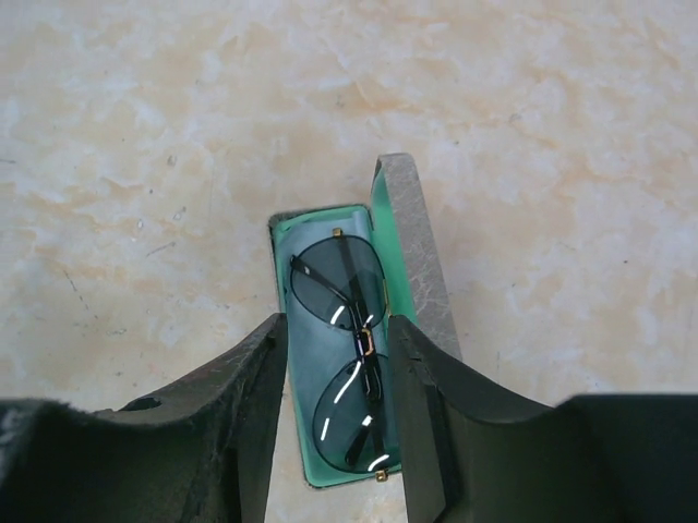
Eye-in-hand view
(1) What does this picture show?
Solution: A pair of dark-lensed sunglasses lies folded in an open case with a green lining on a mottled beige surface, with two black gripper fingers reaching in from the bottom.
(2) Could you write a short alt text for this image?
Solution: Sunglasses in an open green-lined case between two black gripper fingers.
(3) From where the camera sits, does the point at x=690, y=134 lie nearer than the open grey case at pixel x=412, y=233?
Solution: no
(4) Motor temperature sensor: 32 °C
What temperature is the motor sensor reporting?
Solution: The motor temperature sensor reads 32 °C.
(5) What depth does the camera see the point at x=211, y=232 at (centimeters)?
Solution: It's 27.4 cm away.
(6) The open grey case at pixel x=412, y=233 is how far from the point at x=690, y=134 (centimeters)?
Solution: 27.5 cm or so.
